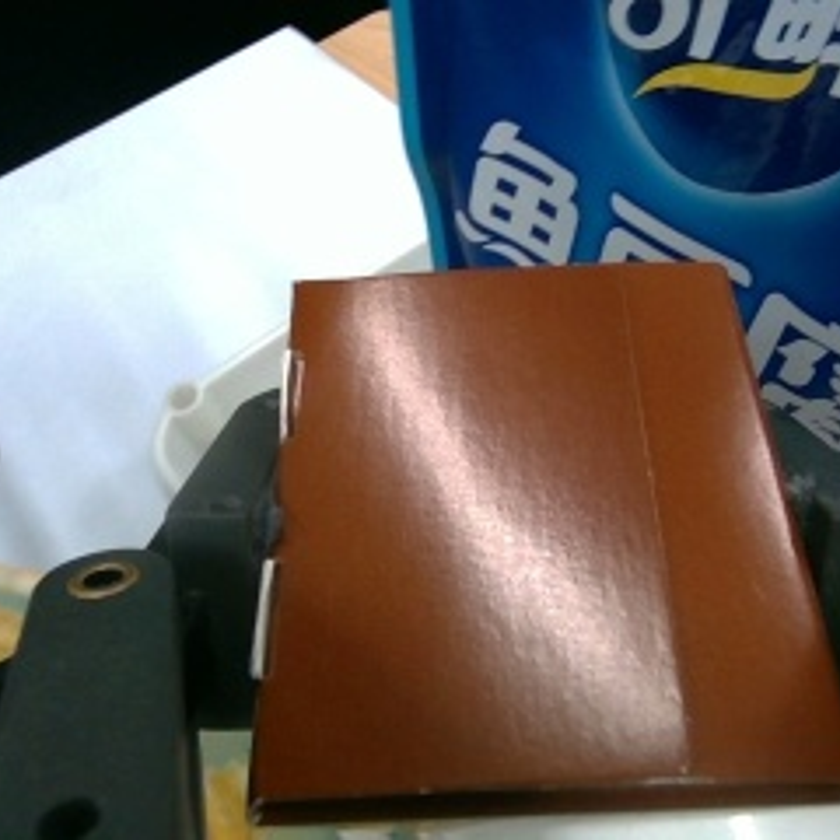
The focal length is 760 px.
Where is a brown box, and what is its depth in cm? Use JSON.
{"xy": [533, 544], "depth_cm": 7.8}
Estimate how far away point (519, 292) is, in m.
0.094
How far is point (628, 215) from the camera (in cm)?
17.4
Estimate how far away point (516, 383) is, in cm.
8.7
